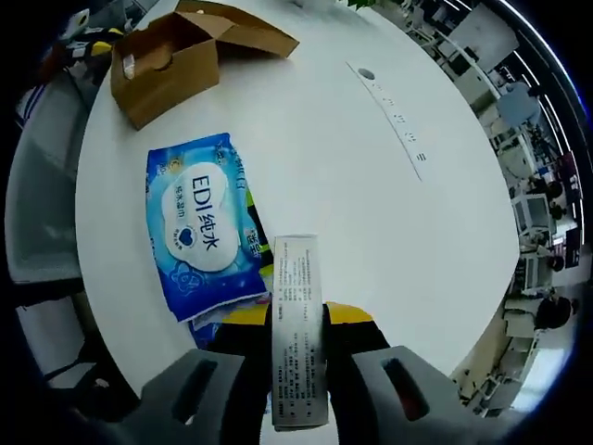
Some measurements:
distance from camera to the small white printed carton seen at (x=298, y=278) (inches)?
About 3.6 in.
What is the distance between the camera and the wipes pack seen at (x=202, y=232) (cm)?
About 16.8 cm.
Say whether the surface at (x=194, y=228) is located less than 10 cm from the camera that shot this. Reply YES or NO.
NO.
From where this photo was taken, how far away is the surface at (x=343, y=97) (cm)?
About 28.1 cm.
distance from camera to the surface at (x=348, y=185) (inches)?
About 9.8 in.
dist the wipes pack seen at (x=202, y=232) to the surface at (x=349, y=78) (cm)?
About 36.8 cm.
